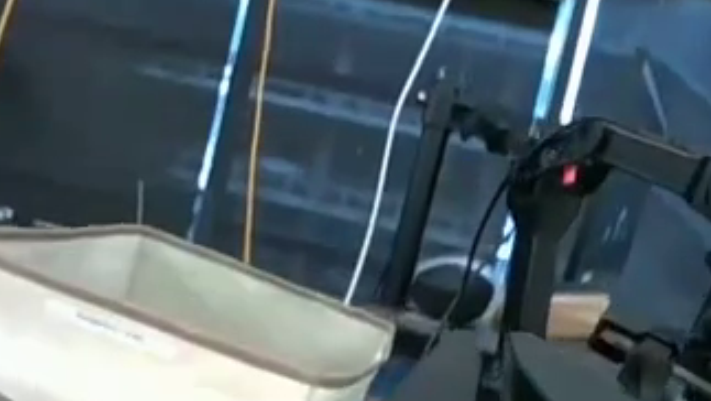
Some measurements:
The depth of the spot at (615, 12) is 3.3m.
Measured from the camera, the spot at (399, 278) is 1.2m away.
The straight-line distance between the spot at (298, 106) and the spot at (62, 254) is 2.8m.
